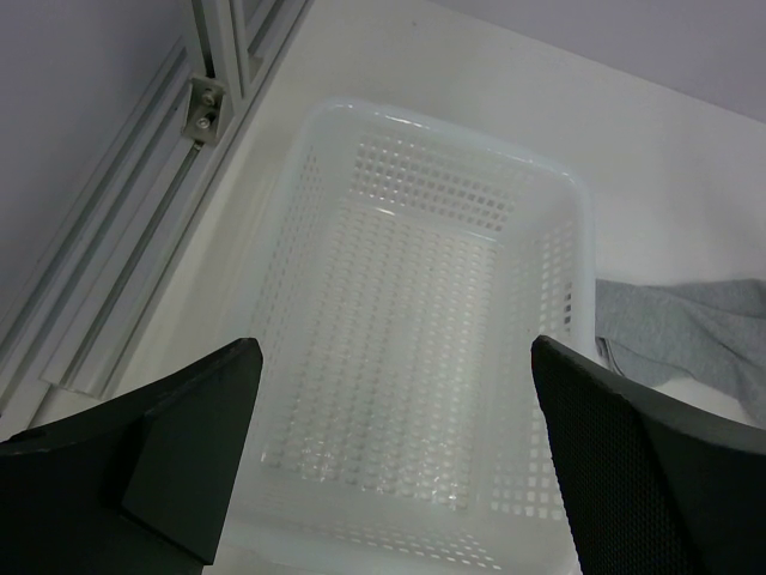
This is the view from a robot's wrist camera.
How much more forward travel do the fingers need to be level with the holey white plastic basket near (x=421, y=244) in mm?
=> 257 millimeters
